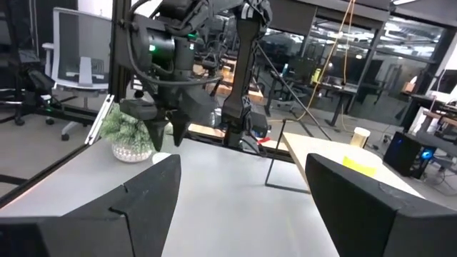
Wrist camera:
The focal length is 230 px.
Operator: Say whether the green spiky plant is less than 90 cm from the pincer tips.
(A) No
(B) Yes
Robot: B
